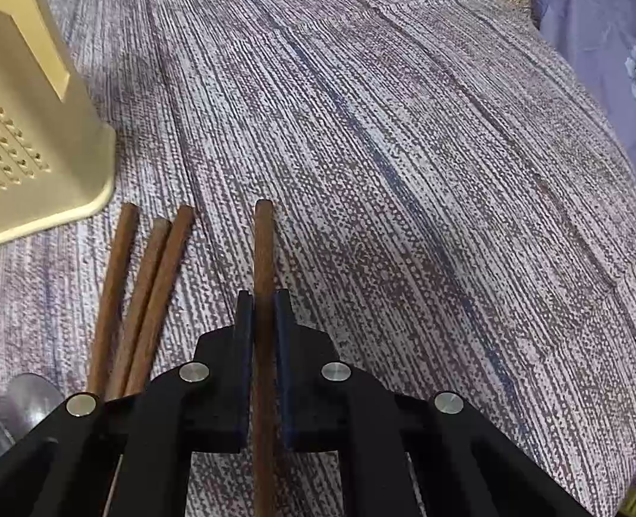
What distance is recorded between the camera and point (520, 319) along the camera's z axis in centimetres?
12.9

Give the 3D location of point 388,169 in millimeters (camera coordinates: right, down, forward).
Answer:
(32, -39, 158)

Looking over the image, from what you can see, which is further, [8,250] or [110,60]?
[110,60]

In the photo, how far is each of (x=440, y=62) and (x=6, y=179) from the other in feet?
0.787

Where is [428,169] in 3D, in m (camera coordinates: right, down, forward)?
(0.050, -0.038, 0.156)

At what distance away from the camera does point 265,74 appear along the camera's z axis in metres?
0.187

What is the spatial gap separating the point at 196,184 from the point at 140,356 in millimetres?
80

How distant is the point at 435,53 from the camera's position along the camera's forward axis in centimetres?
19.5

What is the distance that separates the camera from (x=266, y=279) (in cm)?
13.1

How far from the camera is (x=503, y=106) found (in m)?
0.177

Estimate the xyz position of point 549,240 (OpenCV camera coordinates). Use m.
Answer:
(0.106, -0.004, 0.143)

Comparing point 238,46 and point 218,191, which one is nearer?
point 218,191

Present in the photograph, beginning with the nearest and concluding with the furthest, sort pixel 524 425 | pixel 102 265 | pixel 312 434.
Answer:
pixel 312 434
pixel 524 425
pixel 102 265

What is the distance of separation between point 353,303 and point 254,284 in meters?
0.037

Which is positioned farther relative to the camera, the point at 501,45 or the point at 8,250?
the point at 501,45

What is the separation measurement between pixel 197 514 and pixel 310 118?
0.586 ft

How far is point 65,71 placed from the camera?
0.114 metres

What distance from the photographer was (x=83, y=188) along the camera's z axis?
0.450 ft

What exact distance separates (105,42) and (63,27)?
0.310ft

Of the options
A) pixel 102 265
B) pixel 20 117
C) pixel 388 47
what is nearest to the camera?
pixel 20 117

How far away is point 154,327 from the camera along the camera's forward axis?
0.123 meters

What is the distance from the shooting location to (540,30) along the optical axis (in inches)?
16.38

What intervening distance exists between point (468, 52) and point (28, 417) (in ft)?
1.009
